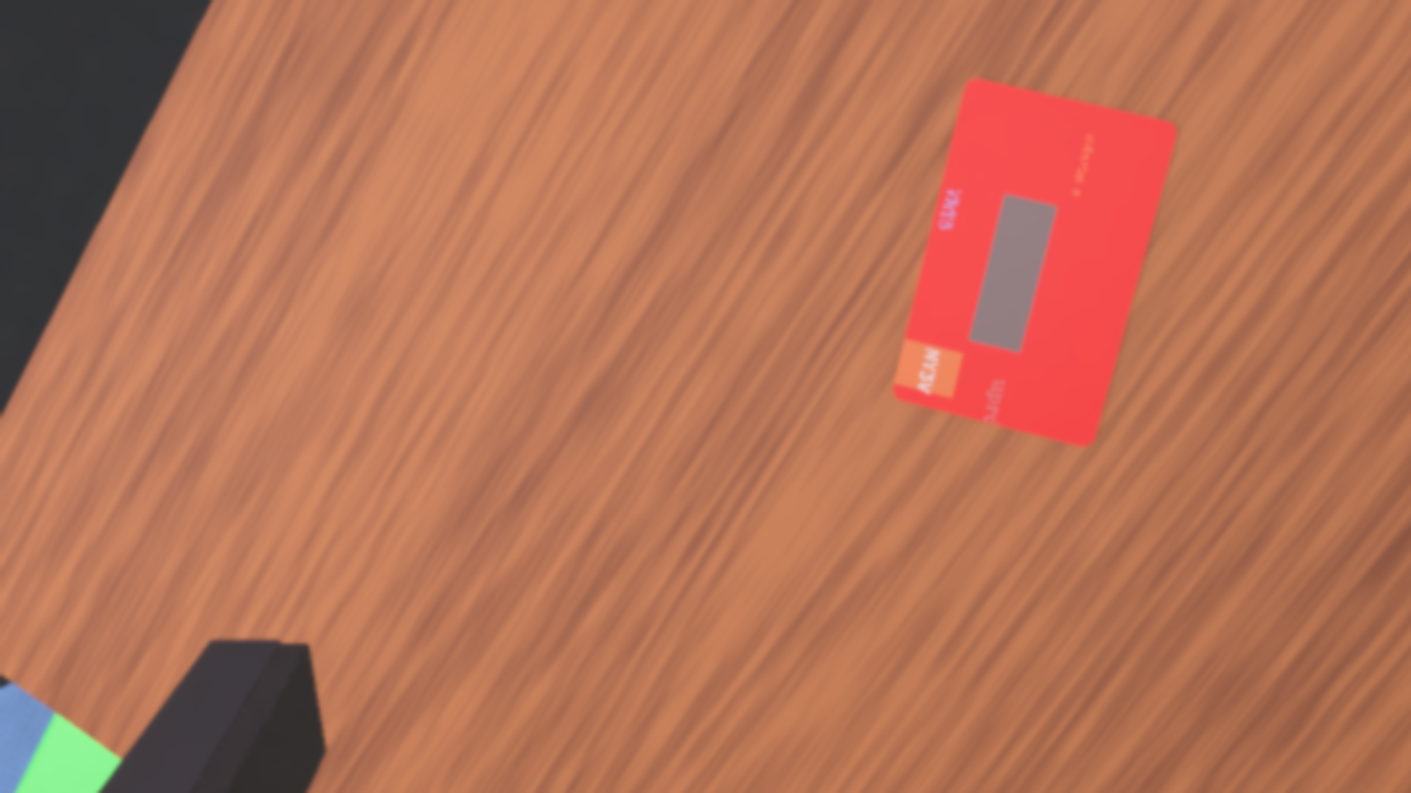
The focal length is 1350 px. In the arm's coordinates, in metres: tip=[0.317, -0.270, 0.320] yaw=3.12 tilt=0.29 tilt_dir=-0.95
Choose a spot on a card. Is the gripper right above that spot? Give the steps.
Card: at (1033, 260)
Where the gripper would land: (997, 300)
Offset right in the picture ≈ 0.009 m
Offset up in the picture ≈ 0.011 m
Picture right, in the arm's axes = (cos(yaw), sin(yaw)) = (cos(3.12), sin(3.12)) = (-1.000, 0.022)
Picture up, in the arm's axes = (-sin(yaw), cos(yaw)) = (-0.022, -1.000)
Move = offset right × picture right + offset up × picture up = 0.009 × (-1.000, 0.022) + 0.011 × (-0.022, -1.000) = (-0.009, -0.011) m
New position = tip + move = (0.317, -0.270) + (-0.009, -0.011) = (0.308, -0.281) m
Distance to move = √((-0.009)² + (-0.011)²) = 0.014 m
Lined up (within 0.02 m)? 0.014 < 0.02, so yes
